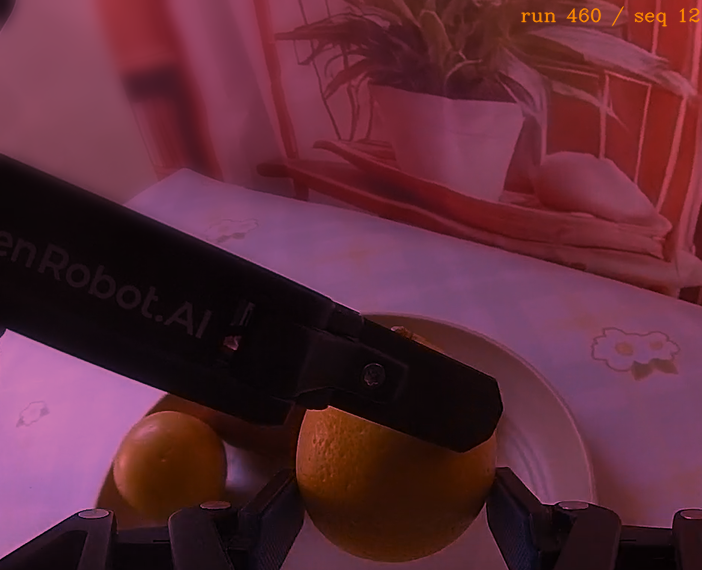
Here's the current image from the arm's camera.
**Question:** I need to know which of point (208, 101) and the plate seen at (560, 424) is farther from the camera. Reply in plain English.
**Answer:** Farther: point (208, 101)

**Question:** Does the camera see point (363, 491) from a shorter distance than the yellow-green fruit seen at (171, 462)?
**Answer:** Yes.

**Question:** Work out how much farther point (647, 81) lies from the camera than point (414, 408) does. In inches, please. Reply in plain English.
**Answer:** Estimated 7.5 inches.

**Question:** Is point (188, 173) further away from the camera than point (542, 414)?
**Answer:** Yes.

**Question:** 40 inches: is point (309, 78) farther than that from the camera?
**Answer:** No.

